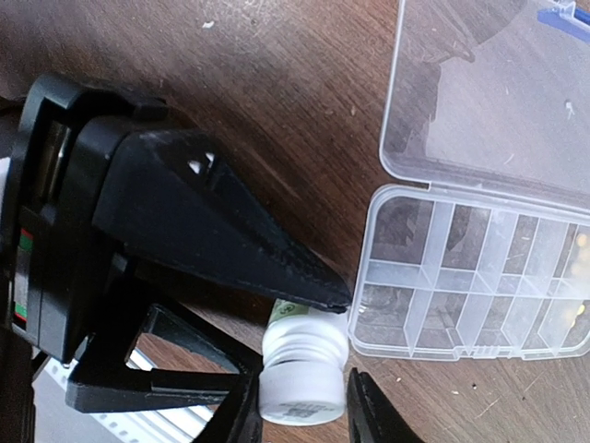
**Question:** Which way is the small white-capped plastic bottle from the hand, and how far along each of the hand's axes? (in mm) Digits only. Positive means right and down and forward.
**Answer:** (+0, -21, +2)

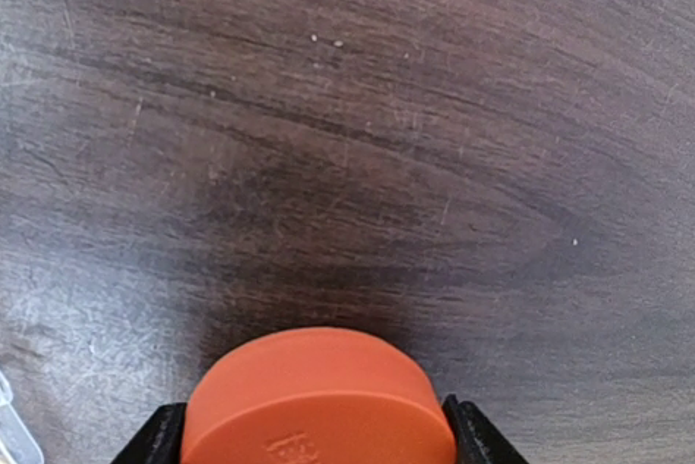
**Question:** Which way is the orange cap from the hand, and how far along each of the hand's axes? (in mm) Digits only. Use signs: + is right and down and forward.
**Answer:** (-1, -22, -15)

